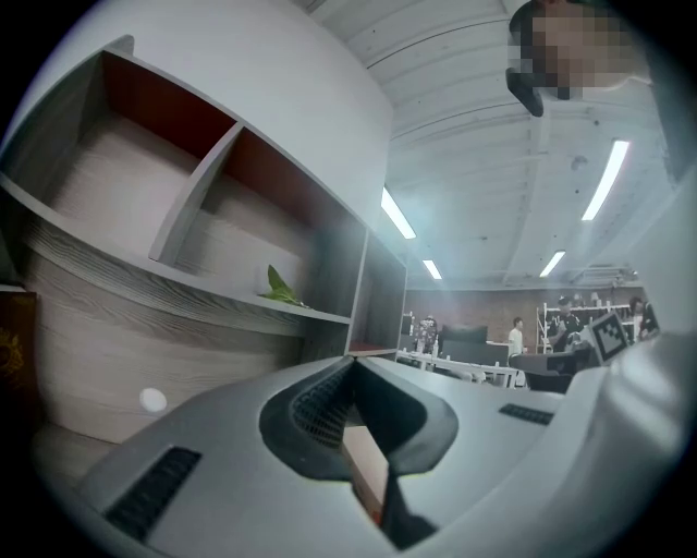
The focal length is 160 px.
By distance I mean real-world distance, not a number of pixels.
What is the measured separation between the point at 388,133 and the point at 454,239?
2.602m

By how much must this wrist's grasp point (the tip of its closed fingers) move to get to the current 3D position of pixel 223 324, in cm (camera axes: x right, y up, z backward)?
(-22.6, -2.5, -12.8)

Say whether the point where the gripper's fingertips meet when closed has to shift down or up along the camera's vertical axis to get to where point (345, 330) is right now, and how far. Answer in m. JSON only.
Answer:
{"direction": "down", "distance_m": 0.048}

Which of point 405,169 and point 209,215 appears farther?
point 405,169

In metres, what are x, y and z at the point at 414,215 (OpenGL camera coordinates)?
(1.044, 1.035, -2.486)

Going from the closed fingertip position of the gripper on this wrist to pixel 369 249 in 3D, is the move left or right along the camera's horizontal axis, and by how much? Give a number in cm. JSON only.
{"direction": "right", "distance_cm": 4.7}

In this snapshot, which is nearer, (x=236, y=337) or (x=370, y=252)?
(x=236, y=337)

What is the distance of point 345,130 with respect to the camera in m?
0.527

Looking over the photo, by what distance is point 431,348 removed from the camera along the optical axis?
215.0cm

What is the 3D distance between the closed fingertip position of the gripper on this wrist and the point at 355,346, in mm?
323

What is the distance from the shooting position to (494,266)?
3257 millimetres

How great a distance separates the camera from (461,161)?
1.412 metres

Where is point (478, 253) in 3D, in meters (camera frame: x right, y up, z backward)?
(2.750, 0.543, -2.990)

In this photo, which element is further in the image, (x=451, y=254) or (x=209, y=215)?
(x=451, y=254)

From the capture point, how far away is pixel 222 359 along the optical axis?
23.8 cm

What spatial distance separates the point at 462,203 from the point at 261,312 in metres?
2.698

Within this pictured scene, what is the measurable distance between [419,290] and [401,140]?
14.635 feet

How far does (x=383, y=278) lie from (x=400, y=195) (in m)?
2.056

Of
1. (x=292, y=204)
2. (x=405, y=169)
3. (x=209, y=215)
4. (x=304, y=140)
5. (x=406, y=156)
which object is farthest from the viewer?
(x=405, y=169)

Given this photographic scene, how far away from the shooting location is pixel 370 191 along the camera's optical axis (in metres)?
0.654

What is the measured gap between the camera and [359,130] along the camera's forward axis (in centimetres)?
60.7

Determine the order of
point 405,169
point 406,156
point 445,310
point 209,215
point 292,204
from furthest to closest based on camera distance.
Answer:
point 445,310 → point 405,169 → point 406,156 → point 292,204 → point 209,215

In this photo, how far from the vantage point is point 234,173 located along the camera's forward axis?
240 millimetres

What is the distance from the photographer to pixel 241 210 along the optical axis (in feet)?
0.896

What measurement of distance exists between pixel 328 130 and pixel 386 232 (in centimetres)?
282.3

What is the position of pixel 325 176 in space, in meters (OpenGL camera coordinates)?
(-0.076, 0.312, -0.450)

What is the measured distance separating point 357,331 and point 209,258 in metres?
0.461
